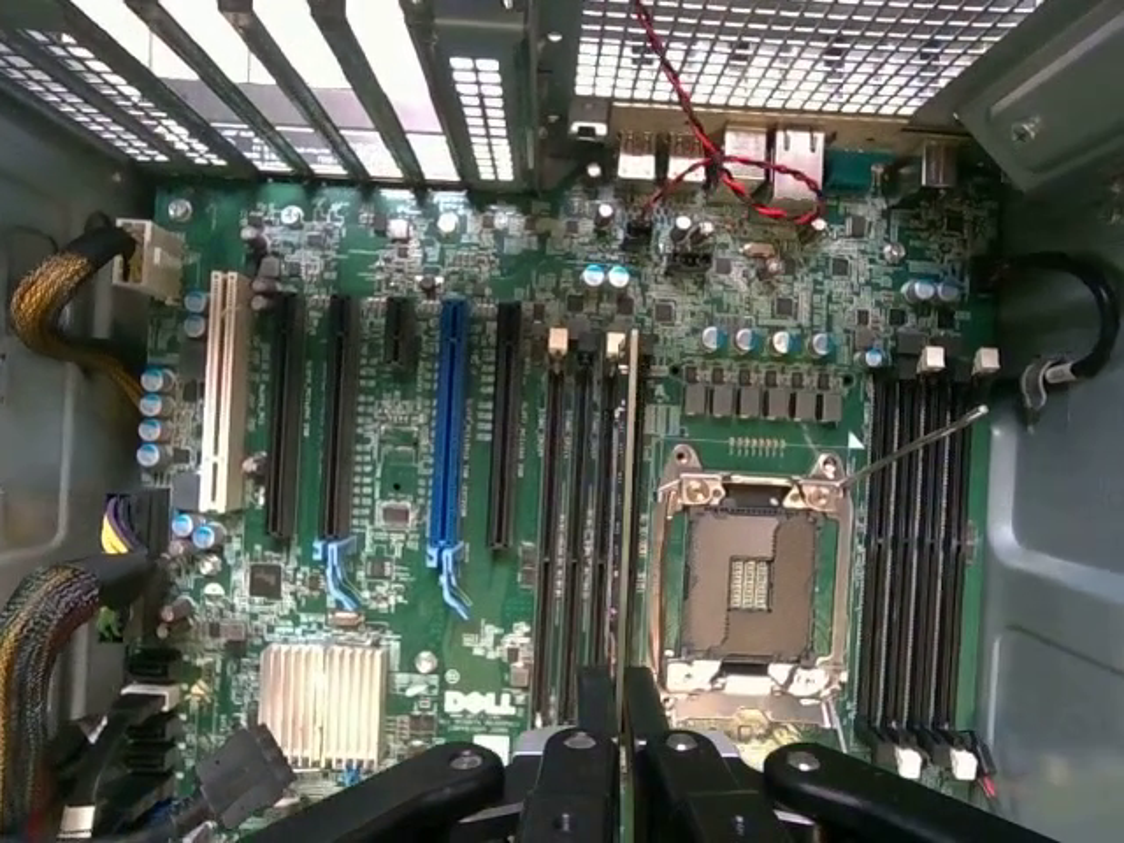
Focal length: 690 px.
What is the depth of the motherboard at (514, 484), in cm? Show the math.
Actual span ≈ 30.8 cm
Edge pixels: (173, 498), (985, 465)
Span in the image = √((985 - 173)² + (498 - 465)²) = 813 px
Depth = focal length · actual span / span in the image = 690 · 30.8 / 813 = 26.1 cm
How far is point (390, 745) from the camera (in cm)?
26.0
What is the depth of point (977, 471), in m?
0.264
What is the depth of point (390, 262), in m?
0.261
